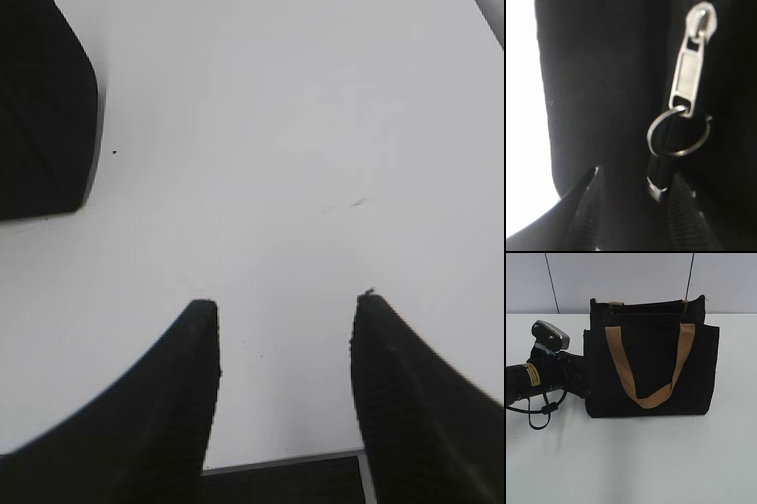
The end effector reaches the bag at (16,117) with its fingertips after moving 14.6 cm left, 1.3 cm up and 19.3 cm forward.
